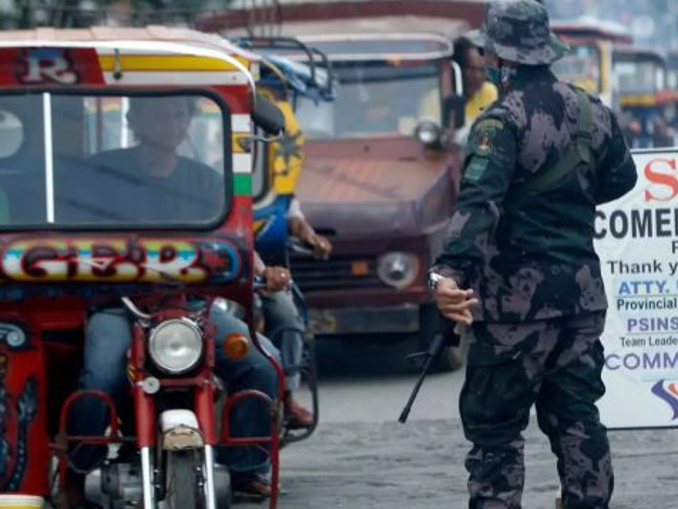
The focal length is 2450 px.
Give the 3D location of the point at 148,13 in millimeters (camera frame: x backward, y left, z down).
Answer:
(-10697, 829, -1050)

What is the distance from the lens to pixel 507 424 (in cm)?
744

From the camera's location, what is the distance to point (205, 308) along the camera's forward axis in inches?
296

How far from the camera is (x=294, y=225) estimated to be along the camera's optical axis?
32.9ft

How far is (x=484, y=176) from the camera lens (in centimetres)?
727

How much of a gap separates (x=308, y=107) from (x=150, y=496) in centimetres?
819

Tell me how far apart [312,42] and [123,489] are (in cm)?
808

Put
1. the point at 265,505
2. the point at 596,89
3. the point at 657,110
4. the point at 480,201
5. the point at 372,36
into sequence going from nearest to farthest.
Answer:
the point at 480,201, the point at 265,505, the point at 372,36, the point at 596,89, the point at 657,110

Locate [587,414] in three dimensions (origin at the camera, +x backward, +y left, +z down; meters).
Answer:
(-7.53, -0.76, 0.49)

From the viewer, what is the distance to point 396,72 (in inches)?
591

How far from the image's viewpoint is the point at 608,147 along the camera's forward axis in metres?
7.56

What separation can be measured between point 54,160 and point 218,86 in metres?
0.56

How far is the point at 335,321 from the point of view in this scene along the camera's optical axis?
13940mm

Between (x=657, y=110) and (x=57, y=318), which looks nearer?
(x=57, y=318)

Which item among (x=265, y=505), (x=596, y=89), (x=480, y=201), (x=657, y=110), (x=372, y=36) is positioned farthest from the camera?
(x=657, y=110)

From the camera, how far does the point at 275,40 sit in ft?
39.1

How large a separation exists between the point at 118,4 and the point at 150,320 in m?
19.6

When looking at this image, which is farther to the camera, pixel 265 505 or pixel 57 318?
pixel 265 505

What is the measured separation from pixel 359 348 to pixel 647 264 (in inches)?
290

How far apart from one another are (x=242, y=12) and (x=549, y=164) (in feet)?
33.4

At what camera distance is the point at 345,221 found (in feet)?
45.2

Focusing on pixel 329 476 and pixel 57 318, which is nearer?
pixel 57 318

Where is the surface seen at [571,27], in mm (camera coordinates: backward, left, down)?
(-30003, -2854, -2776)
